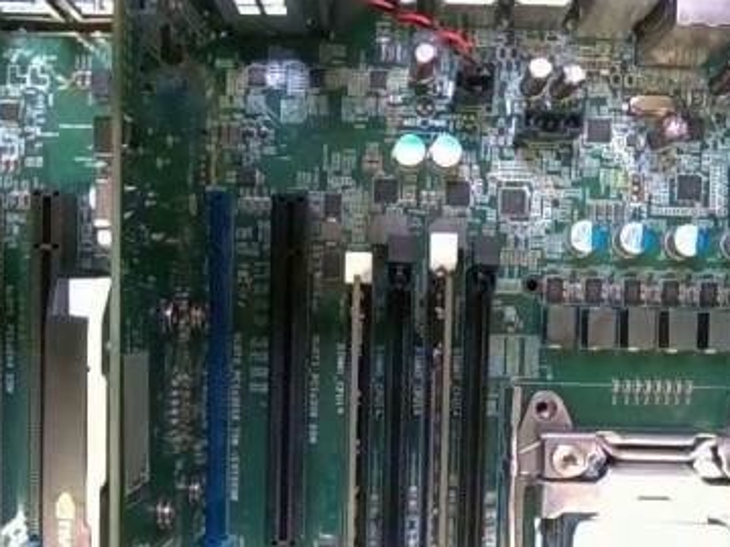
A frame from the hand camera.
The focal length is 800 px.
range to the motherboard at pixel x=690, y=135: 211 millimeters
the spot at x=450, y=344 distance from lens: 199 millimeters
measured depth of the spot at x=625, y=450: 202 millimeters
